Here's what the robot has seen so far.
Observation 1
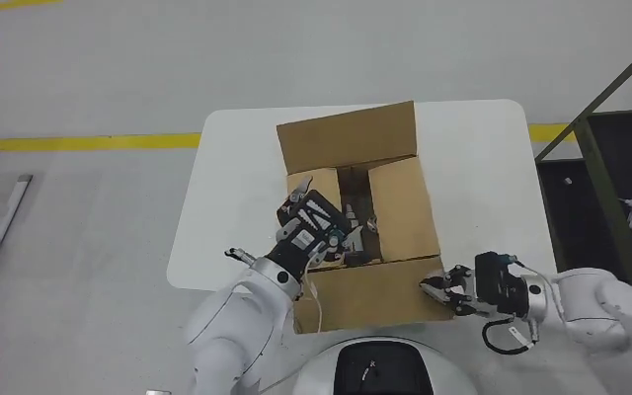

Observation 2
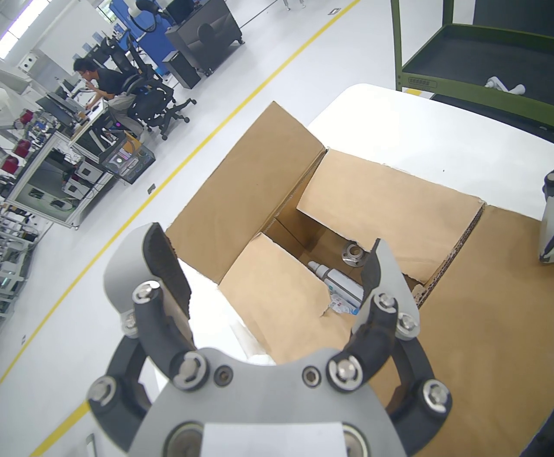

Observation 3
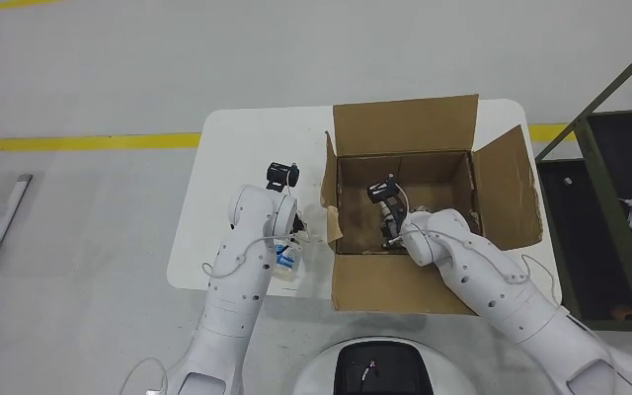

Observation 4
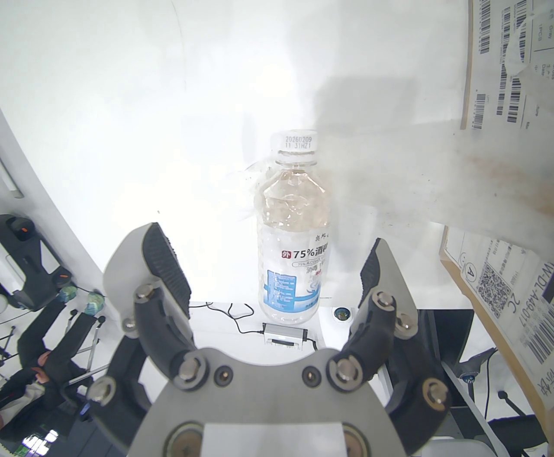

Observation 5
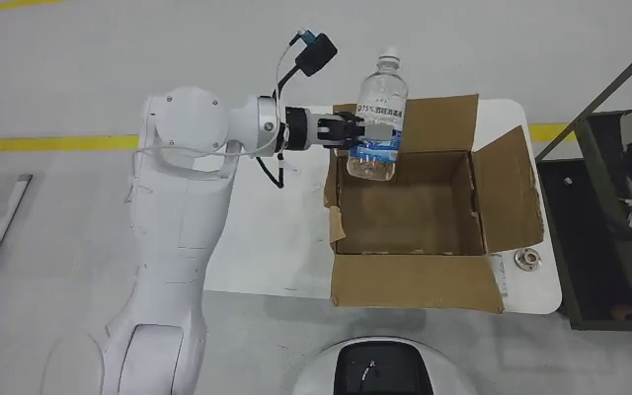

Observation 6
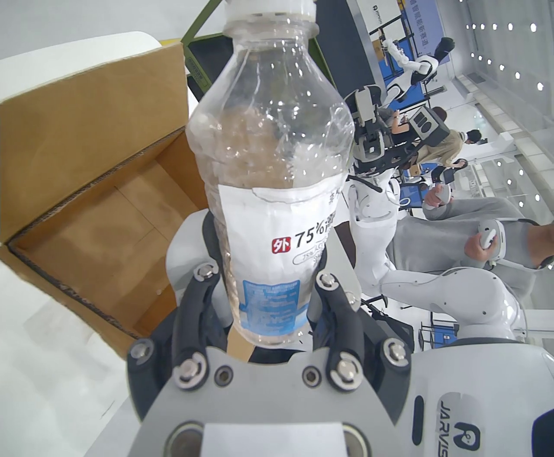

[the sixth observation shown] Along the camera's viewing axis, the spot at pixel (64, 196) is 0.8 feet out.
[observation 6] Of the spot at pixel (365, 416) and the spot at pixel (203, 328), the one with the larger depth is the spot at pixel (203, 328).
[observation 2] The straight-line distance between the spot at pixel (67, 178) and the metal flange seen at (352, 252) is 11.9 feet.
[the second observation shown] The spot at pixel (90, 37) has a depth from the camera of 12.3 feet.
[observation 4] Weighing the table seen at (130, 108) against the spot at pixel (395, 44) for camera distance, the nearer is the spot at pixel (395, 44).
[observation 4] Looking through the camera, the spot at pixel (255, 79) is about 0.5 feet away.
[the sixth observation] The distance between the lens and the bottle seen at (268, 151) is 0.2 feet.
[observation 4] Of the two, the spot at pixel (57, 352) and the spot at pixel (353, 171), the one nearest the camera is the spot at pixel (353, 171).
